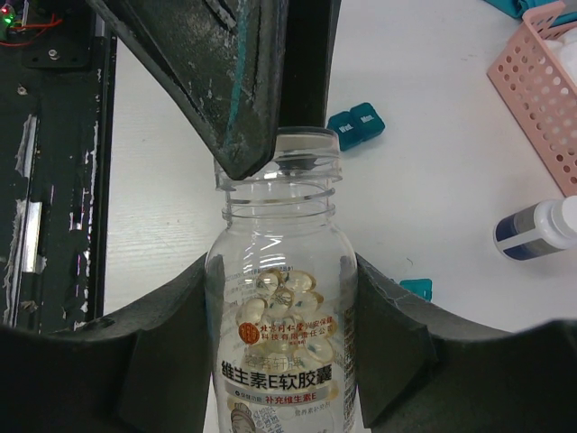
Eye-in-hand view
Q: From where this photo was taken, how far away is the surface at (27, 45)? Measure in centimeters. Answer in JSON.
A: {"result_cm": 38.7}
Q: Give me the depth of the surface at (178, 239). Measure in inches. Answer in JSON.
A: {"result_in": 13.8}
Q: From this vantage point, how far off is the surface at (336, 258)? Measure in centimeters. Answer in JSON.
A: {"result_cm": 10.7}
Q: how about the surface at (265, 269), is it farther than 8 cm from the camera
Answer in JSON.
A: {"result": true}
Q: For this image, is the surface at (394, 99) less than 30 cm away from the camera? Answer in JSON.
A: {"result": false}
